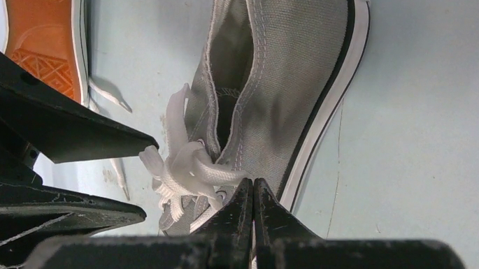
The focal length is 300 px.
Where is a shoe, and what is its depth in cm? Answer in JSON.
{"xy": [287, 40], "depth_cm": 13.3}
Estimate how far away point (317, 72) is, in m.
0.14
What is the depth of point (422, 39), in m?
0.14
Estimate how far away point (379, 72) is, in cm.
15.2
